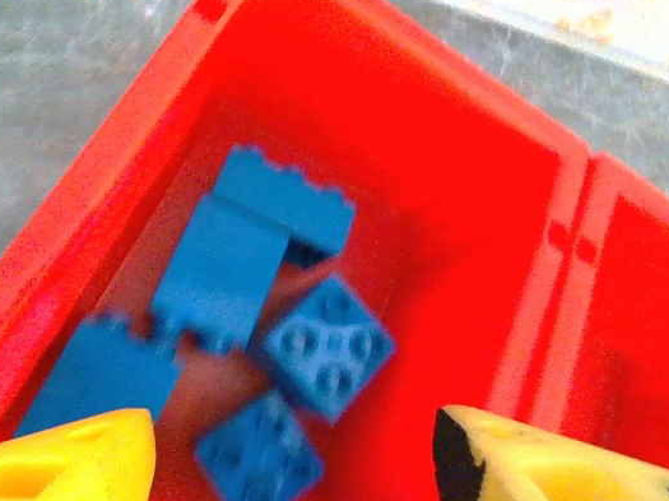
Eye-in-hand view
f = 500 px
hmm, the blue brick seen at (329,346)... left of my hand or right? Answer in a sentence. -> Relative to my fingers, the blue brick seen at (329,346) is on my right.
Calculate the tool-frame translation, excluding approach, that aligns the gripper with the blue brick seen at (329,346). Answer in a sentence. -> It's 12 millimetres to the right and 20 millimetres down in the gripper's frame.
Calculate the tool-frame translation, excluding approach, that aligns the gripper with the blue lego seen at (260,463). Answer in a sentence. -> Move the gripper 8 millimetres to the left and 53 millimetres down.
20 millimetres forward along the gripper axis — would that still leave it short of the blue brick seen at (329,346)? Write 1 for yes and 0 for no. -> 1
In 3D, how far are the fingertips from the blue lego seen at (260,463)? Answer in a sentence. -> The distance from the fingertips to the blue lego seen at (260,463) is 67 millimetres.
